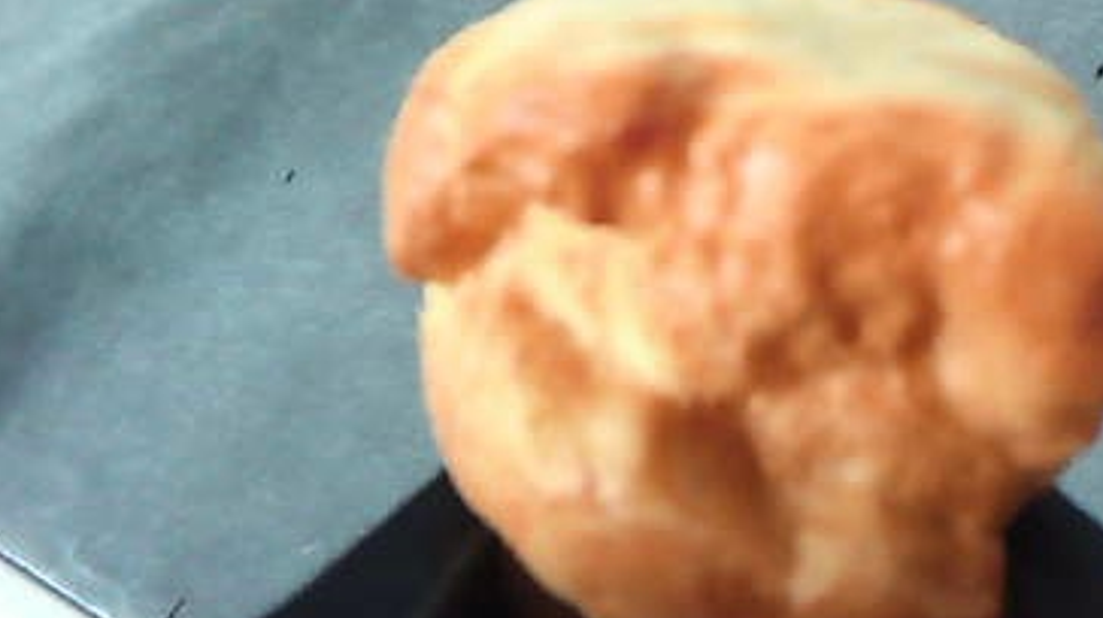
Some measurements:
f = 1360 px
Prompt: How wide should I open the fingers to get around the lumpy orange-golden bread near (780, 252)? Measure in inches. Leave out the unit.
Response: 2

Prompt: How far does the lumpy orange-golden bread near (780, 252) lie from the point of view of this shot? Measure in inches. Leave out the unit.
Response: 3

